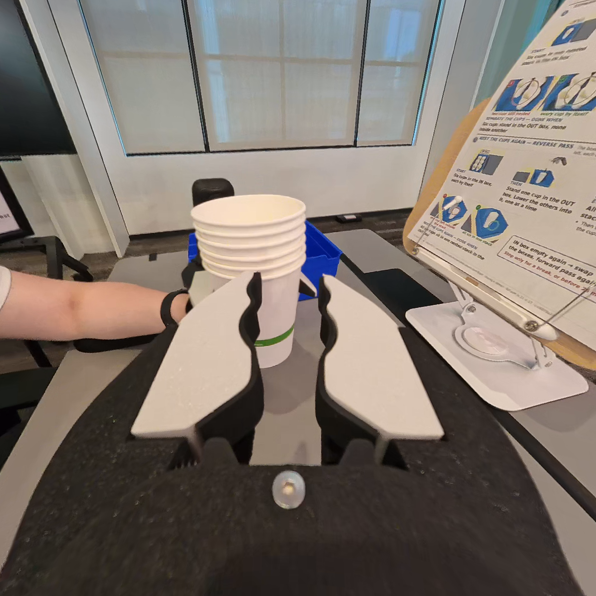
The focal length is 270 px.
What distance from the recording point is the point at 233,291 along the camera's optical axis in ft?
0.358

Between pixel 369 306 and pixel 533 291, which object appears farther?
pixel 533 291

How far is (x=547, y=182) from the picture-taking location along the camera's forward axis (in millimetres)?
310

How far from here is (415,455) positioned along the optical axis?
0.058 metres

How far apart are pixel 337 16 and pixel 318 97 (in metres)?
0.582

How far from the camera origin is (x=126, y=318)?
41.5 centimetres

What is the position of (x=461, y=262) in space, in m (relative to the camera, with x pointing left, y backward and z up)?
(-0.221, -0.377, 0.047)

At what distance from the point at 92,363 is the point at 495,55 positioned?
3.837 metres

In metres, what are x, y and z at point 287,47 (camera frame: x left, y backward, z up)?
(0.089, -2.400, 2.177)

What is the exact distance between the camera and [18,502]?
0.272 m

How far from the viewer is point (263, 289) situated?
0.212 m

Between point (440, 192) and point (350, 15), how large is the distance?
3037mm

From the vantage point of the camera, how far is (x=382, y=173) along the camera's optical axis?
317.3cm

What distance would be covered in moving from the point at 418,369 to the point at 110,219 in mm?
2834

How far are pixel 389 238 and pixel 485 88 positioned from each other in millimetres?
1646

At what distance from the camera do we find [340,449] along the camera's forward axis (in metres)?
0.317

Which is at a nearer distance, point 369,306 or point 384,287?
point 369,306

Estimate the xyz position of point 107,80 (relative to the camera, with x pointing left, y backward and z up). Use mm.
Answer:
(1529, -2167, 1739)

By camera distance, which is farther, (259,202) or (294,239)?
(259,202)

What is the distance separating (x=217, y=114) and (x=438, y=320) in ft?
9.210

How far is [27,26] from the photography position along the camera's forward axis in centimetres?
106.3

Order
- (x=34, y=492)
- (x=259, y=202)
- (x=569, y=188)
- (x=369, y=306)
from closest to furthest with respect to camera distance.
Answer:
(x=34, y=492) → (x=369, y=306) → (x=259, y=202) → (x=569, y=188)

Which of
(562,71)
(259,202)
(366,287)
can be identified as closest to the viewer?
(259,202)
